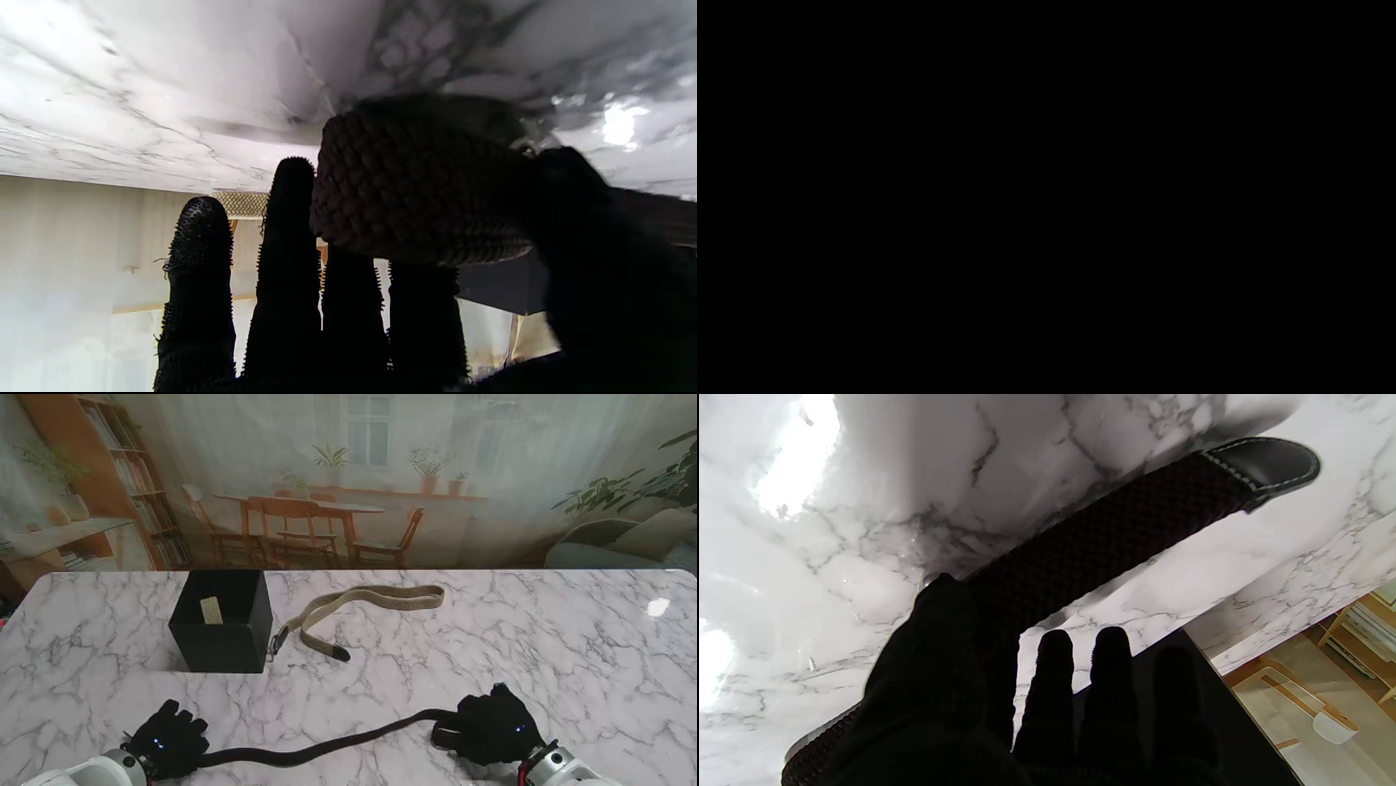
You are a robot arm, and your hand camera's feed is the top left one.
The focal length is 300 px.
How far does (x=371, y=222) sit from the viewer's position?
6.9cm

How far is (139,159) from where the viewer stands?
0.194 metres

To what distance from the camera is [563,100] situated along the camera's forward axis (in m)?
0.072

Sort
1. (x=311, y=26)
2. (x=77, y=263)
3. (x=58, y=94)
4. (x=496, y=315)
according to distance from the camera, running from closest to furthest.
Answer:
(x=311, y=26) → (x=58, y=94) → (x=77, y=263) → (x=496, y=315)

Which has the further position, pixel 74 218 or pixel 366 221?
pixel 74 218

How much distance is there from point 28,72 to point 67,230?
0.460 m

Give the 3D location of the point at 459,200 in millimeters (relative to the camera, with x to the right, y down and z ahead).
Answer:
(27, 0, 67)

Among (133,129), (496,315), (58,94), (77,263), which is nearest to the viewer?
(58,94)

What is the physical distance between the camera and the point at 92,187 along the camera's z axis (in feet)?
1.435

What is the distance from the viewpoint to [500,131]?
0.098 meters

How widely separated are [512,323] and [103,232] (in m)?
1.561

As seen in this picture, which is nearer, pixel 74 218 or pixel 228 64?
pixel 228 64

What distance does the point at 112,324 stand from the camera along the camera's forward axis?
419 millimetres

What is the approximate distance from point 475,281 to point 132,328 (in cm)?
52.5

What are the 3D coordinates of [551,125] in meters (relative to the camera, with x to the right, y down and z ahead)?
(0.064, -0.023, 0.090)

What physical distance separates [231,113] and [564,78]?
3.55 inches

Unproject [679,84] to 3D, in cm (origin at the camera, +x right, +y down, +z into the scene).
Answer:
(7.1, -2.4, 6.1)

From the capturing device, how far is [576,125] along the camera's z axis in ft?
0.291

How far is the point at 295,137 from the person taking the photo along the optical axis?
12.1 centimetres

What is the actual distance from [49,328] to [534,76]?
56.1 cm

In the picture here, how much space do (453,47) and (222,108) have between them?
6.9 cm

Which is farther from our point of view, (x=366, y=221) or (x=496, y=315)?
(x=496, y=315)

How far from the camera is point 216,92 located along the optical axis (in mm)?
81
